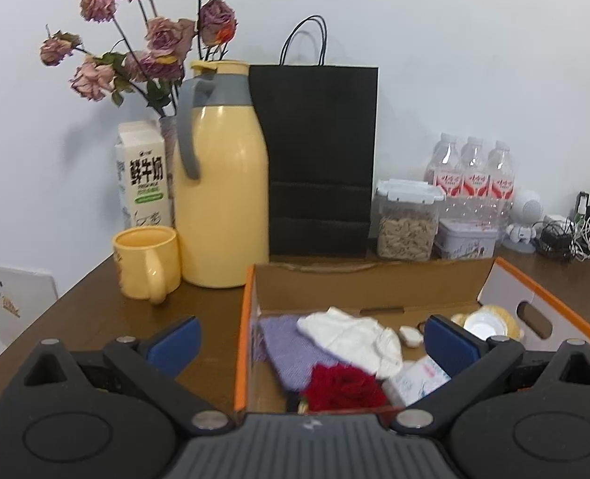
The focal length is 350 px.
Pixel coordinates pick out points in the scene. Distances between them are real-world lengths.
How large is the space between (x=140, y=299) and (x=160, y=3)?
60.2 centimetres

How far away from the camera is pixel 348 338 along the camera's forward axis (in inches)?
12.43

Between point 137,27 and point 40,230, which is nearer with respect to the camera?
point 137,27

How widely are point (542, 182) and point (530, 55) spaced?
0.982 ft

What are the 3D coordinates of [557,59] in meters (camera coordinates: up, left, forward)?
(0.415, -0.599, 0.555)

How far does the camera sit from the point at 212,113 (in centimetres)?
43.0

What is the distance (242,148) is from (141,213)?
222mm

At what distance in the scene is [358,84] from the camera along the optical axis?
1.706ft

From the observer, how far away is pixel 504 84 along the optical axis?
1.955 feet

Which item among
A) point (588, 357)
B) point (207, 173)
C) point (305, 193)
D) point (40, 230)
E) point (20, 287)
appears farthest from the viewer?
point (20, 287)

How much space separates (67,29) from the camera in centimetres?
59.6

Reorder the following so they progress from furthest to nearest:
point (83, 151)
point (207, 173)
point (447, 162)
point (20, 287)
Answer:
point (20, 287), point (83, 151), point (447, 162), point (207, 173)

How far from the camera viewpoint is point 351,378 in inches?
8.93

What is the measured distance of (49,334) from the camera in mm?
349

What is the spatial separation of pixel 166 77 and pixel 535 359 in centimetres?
55.7

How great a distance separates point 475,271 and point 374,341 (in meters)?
0.21

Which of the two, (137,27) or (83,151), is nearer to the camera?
(137,27)

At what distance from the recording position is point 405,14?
0.57m

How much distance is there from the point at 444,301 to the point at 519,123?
18.90 inches

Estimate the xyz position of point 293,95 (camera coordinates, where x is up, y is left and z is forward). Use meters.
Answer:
(0.238, 0.004, 0.547)

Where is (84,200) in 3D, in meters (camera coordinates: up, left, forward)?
(0.092, 0.512, 0.737)

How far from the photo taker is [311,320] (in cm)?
34.6

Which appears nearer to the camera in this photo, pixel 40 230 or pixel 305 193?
pixel 305 193
